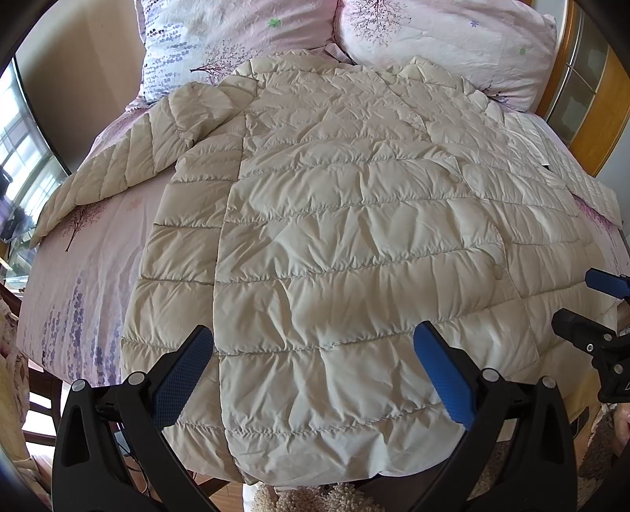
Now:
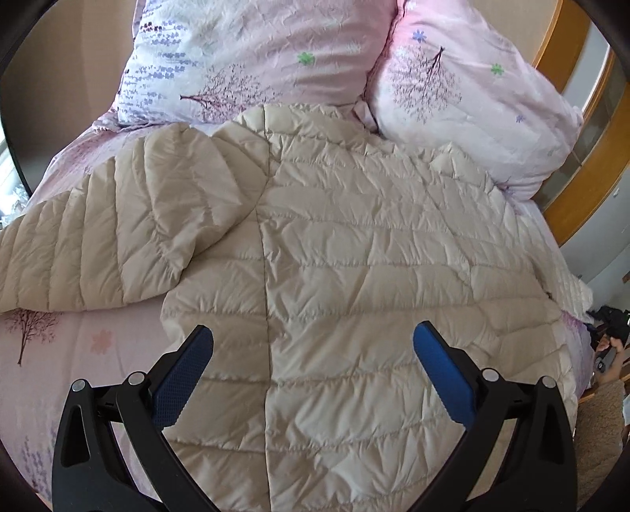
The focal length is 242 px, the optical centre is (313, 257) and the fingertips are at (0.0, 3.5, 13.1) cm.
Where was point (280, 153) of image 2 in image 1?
[264, 83]
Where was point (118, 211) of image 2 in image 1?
[153, 133]
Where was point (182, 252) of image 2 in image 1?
[192, 132]
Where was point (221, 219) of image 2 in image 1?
[219, 115]
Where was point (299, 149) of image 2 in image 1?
[278, 79]
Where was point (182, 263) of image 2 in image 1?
[192, 137]
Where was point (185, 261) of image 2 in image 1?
[194, 136]
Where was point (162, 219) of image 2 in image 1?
[181, 123]
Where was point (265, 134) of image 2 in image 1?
[253, 76]
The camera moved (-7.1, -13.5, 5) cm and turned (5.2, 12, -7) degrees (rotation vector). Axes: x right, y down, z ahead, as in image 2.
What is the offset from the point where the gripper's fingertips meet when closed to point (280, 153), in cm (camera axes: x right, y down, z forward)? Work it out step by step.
In image 1: (264, 83)
Lens distortion: too large to triangulate
Depth by eye ≈ 25.6 cm
Right of the camera ≈ -3.8 cm
Down from the camera ≈ -11.9 cm
From the fingertips = (right, down, depth) − fingertips = (-3.8, -11.9, 25.6) − (0.0, 3.5, 13.1) = (-3.8, -15.4, 12.5) cm
Between the fingers? no
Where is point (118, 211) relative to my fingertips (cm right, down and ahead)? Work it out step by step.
In image 1: (153, 133)
Lens distortion: too large to triangulate
Depth by eye ≈ 15.9 cm
Right of the camera ≈ -17.2 cm
Down from the camera ≈ -4.1 cm
From the fingertips = (right, down, depth) − fingertips = (-17.2, -4.1, 15.9) − (0.0, 3.5, 13.1) = (-17.2, -7.6, 2.8) cm
Between the fingers? no
